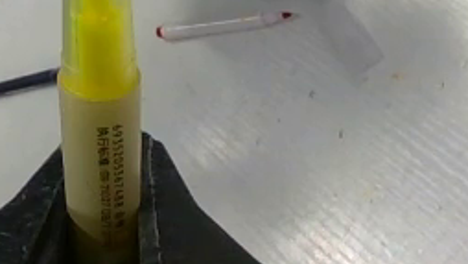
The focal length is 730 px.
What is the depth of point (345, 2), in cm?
37.1
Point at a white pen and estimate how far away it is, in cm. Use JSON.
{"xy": [170, 32], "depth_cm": 43.6}
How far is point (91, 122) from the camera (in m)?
0.095
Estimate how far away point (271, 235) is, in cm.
37.3
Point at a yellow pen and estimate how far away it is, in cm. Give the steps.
Pixel: (100, 72)
Edge pixels: (63, 160), (138, 158)
Apparent span = sqrt((138 - 63)**2 + (160 - 158)**2) = 75 px
Physical span ~ 1.0 cm
Depth = focal length * physical span / apparent span = 730 * 1.0 / 75 = 9.7 cm
